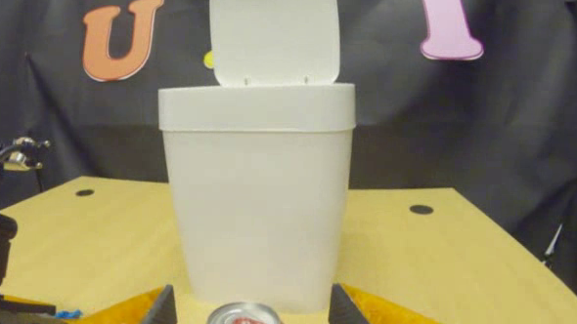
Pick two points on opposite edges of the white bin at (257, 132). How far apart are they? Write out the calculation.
Physical size: about 18.3 cm
Edge pixels: (164, 143), (350, 143)
Size in the image = 350 - 164 = 186 px
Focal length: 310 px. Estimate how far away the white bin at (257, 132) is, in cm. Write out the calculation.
Distance = focal length * physical size / size in the image = 310 * 18.3 / 186 = 30.5 cm
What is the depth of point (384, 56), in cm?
67.5
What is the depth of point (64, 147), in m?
0.973
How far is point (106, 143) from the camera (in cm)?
92.9
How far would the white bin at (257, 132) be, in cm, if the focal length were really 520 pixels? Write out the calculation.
Distance = focal length * physical size / size in the image = 520 * 18.3 / 186 = 51.2 cm
